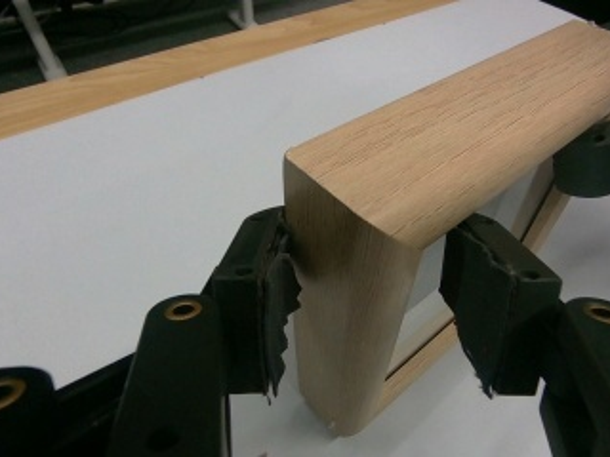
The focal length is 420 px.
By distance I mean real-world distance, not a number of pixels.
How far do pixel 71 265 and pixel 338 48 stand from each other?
28.8 centimetres

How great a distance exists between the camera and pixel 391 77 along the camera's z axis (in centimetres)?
35.0

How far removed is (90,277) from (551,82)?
8.47 inches

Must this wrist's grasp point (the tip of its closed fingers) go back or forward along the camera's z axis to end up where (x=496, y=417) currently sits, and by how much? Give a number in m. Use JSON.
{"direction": "forward", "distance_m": 0.058}

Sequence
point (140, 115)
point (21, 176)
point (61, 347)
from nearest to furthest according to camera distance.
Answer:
1. point (61, 347)
2. point (21, 176)
3. point (140, 115)

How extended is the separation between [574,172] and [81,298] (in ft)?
0.713

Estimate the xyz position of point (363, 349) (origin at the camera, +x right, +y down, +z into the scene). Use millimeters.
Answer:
(14, 29, 98)

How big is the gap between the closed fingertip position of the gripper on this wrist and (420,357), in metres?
0.075

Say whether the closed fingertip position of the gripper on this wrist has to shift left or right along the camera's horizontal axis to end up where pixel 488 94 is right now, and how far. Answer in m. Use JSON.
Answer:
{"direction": "right", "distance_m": 0.028}

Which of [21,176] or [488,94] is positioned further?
[21,176]

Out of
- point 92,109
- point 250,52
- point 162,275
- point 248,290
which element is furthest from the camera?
point 250,52

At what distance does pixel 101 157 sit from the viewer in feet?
0.904

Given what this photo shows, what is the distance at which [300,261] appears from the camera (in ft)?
0.322

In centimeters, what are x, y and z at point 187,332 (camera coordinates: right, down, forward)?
(-1.8, 1.6, 6.4)

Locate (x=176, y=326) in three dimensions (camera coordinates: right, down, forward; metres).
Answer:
(-0.020, 0.015, 0.066)

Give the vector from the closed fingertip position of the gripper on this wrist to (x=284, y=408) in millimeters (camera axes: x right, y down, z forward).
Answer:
(-25, 68, 61)

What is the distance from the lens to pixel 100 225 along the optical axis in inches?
9.38

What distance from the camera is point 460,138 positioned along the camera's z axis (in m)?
0.085

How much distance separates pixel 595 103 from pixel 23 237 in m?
0.265

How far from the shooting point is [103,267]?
0.721 ft

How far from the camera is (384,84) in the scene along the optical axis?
341 mm

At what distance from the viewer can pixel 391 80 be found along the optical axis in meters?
0.346

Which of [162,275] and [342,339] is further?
[162,275]

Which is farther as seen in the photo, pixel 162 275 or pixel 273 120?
pixel 273 120

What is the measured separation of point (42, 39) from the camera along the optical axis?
1.391 meters

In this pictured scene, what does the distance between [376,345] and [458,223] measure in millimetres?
35
